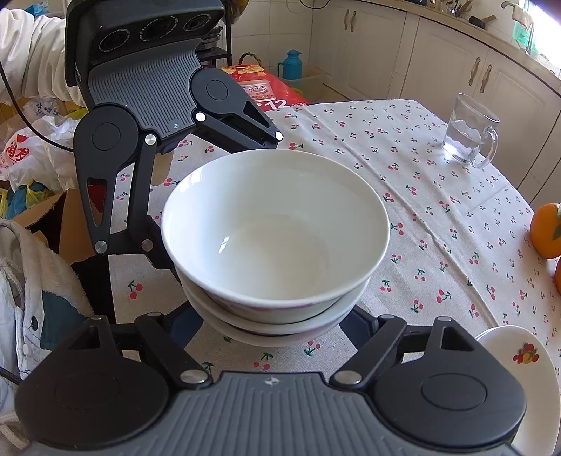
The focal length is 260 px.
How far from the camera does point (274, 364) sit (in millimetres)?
161

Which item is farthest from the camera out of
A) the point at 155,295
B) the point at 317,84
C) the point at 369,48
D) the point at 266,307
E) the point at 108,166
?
the point at 317,84

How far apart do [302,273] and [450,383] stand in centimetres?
9.6

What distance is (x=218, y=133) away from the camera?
16.3 cm

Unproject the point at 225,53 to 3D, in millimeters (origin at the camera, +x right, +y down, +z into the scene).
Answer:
(-236, -952, 1063)

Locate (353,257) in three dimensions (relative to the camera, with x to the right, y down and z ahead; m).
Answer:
(0.039, 0.008, 0.120)

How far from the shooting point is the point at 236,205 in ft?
0.48

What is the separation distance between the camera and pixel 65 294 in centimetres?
23.6

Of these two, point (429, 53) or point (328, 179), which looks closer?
point (328, 179)

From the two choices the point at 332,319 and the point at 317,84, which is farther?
the point at 317,84

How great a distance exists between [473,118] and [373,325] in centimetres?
36.1

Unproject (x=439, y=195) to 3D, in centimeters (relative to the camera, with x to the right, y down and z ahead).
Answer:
(20.5, -5.6, 26.8)

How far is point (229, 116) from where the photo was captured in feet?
0.56

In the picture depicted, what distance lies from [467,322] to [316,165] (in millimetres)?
192

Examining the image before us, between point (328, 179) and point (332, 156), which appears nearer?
point (328, 179)

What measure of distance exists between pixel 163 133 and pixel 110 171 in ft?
0.13

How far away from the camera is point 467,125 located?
0.27 metres

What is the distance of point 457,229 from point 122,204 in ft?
1.19

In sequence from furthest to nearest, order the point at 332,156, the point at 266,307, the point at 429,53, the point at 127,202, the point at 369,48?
the point at 369,48
the point at 429,53
the point at 332,156
the point at 127,202
the point at 266,307

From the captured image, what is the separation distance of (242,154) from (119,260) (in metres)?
0.14

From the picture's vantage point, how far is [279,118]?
340 mm

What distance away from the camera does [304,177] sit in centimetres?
14.7

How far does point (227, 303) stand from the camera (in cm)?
9.0
